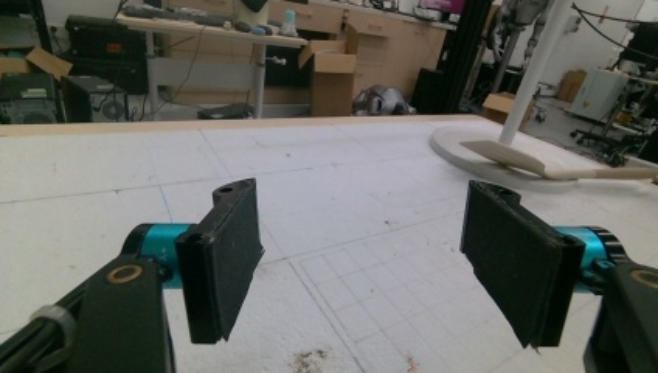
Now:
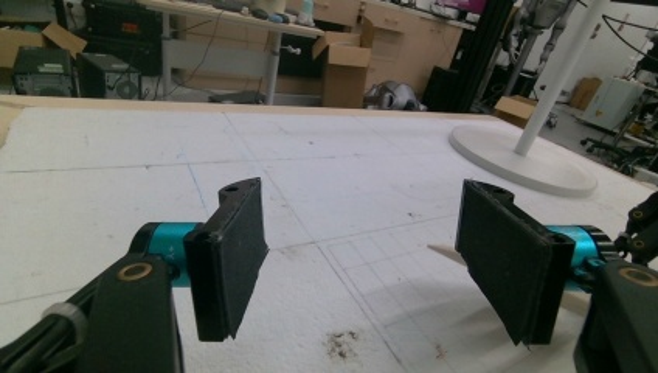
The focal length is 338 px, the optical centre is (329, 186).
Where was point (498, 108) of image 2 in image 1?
[486, 105]
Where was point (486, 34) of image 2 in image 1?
[467, 34]
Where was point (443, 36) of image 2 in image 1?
[427, 38]
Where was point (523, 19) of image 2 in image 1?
[505, 17]
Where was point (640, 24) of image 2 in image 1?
[617, 16]
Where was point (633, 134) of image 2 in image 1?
[622, 123]
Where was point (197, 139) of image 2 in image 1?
[171, 158]
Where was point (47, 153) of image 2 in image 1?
[11, 183]
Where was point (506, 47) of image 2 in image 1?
[491, 45]
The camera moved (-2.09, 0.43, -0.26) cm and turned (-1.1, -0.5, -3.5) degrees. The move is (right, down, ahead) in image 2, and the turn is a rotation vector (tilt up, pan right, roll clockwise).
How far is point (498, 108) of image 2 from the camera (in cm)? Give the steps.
Same point in image 1: (486, 105)
Lens distortion: small
Corrected for the turn = (486, 105) rotated by (1.1, 0.5, 3.5) degrees = (495, 108)
Shift in x = 495 - 498 = -3 px, too small to triangulate
Depth ≈ 279.7 cm
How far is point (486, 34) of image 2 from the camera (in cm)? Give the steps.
Same point in image 1: (467, 34)
Lens distortion: small
Corrected for the turn = (467, 34) rotated by (1.1, 0.5, 3.5) degrees = (481, 34)
Shift in x = 481 - 486 = -5 px, too small to triangulate
Depth ≈ 152.7 cm
